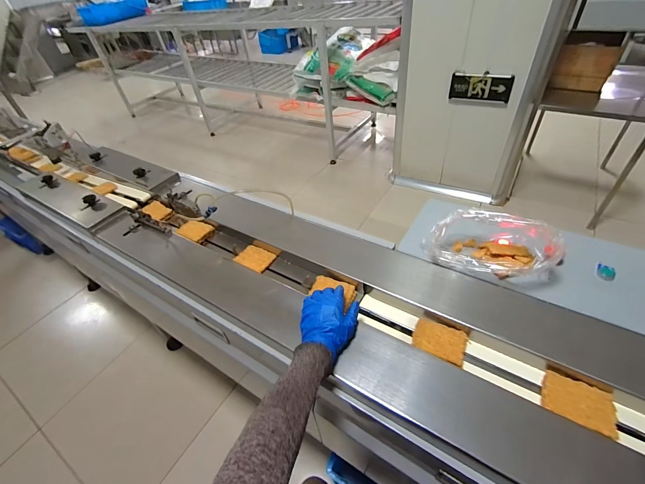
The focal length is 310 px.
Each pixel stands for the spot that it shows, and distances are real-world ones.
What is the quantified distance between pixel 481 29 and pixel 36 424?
2700 millimetres

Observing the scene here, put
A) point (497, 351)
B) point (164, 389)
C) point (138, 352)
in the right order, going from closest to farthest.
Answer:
1. point (497, 351)
2. point (164, 389)
3. point (138, 352)

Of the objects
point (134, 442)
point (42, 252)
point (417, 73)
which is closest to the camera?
point (134, 442)

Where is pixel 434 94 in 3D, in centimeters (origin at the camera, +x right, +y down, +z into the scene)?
(66.9, -87.7, 186.4)

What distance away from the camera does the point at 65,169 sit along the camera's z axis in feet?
4.216

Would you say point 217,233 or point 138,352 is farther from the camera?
point 138,352

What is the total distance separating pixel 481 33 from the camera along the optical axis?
156.2 centimetres

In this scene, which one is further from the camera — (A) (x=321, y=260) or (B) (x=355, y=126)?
(B) (x=355, y=126)

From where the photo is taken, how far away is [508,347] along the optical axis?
0.582m

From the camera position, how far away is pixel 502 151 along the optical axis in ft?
6.143

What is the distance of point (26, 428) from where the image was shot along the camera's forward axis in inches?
51.43

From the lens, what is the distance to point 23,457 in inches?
48.90

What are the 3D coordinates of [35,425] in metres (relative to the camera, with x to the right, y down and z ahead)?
(-1.199, 0.765, 1.305)

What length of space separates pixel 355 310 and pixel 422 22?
1757 millimetres

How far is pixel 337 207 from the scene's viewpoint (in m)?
2.023

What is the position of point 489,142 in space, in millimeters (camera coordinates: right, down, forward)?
(1007, -598, 1884)

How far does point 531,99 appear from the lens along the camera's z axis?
162.4 cm

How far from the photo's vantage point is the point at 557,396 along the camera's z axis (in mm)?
492

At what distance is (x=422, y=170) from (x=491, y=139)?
1.596 ft

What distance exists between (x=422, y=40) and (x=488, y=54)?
0.353 metres

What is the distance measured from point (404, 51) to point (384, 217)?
38.41 inches

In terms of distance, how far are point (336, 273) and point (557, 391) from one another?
438 mm
